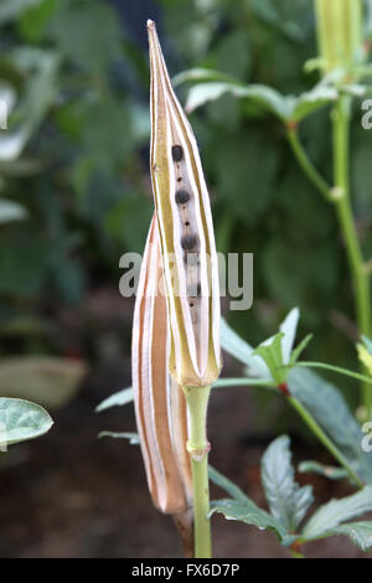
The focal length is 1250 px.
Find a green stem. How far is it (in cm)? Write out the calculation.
Position in the image: (200, 468)
Endpoints: (196, 387), (203, 557)
Apparent span = sqrt((203 - 196)^2 + (557 - 387)^2) = 170 px
Actual span ≈ 7.3 cm
Depth = focal length * actual span / apparent span = 1250 * 7.3 / 170 = 53.7 cm
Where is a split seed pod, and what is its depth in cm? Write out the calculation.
Position in the image: (182, 235)
Endpoints: (150, 21), (202, 386)
Apparent span = sqrt((202 - 150)^2 + (386 - 21)^2) = 369 px
Actual span ≈ 14.6 cm
Depth = focal length * actual span / apparent span = 1250 * 14.6 / 369 = 49.5 cm
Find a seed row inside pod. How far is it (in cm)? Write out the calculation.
Position in the image: (187, 232)
Endpoints: (177, 144), (197, 323)
Apparent span = sqrt((197 - 177)^2 + (323 - 144)^2) = 180 px
Actual span ≈ 7.1 cm
Depth = focal length * actual span / apparent span = 1250 * 7.1 / 180 = 49.3 cm
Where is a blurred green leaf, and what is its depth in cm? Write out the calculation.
Position in the image: (284, 485)
Endpoints: (273, 442), (295, 530)
Apparent span = sqrt((295 - 273)^2 + (530 - 442)^2) = 91 px
Actual span ≈ 4.4 cm
Depth = focal length * actual span / apparent span = 1250 * 4.4 / 91 = 60.4 cm
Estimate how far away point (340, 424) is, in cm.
66.4
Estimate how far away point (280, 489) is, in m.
0.60
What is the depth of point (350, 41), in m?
0.90
